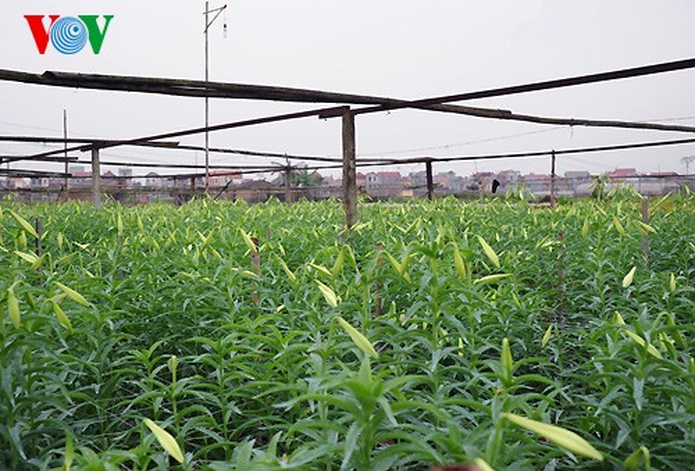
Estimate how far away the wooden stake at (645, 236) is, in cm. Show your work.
Endpoints: (644, 196), (645, 258)
Physical span ≈ 38.9 cm
Span in the image = √((645 - 644)² + (258 - 196)²) = 62 px
Focal length ≈ 600 px
Distance = focal length × physical span / span in the image = 600 × 38.9 / 62 = 376.5 cm
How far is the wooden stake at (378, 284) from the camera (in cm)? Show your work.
Endpoints: (379, 243), (378, 316)
Physical span ≈ 32.8 cm
Span in the image = √((379 - 378)² + (316 - 243)²) = 73 px
Distance = focal length × physical span / span in the image = 600 × 32.8 / 73 = 269.6 cm
